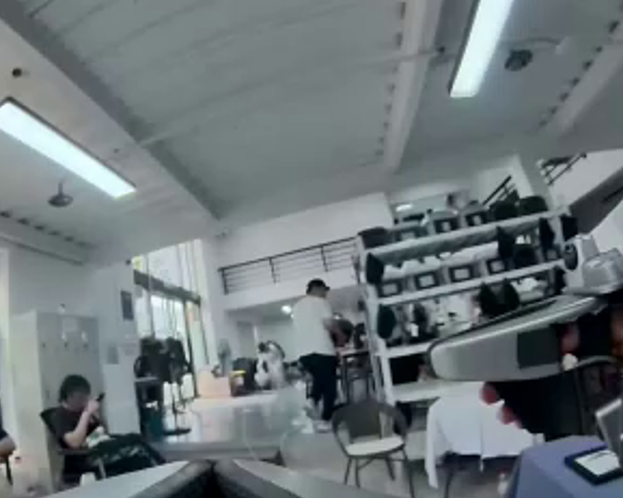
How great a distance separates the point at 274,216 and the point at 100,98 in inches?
88.06

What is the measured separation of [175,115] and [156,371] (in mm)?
3736

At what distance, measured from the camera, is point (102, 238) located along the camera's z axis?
347.6 centimetres

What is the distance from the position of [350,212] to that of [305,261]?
1.303m

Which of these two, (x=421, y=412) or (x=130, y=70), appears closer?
(x=130, y=70)

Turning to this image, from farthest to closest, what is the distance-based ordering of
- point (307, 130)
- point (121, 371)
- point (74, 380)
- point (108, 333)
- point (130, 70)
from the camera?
point (108, 333) → point (121, 371) → point (307, 130) → point (74, 380) → point (130, 70)

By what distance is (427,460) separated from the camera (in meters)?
1.910

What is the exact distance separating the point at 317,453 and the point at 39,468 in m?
2.718

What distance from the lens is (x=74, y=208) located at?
8.806ft

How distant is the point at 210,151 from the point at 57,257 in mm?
2362

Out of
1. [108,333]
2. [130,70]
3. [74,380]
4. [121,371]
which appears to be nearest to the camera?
[130,70]

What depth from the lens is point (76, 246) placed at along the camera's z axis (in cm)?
333.8

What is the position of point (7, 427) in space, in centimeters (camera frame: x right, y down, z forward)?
(-275.8, 166.5, 184.9)

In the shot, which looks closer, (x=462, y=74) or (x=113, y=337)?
(x=462, y=74)

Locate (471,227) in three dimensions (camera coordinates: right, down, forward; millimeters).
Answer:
(1417, -210, 2977)

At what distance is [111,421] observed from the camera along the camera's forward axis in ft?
8.867

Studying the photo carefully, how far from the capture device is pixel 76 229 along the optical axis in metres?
3.076

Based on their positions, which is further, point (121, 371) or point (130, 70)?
point (121, 371)

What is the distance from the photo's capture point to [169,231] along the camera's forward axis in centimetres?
357.3

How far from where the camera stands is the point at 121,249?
140.26 inches

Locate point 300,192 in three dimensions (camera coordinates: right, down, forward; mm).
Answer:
(-106, -609, 3630)

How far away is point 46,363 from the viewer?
2103 mm

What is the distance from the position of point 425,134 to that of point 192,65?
7.737ft
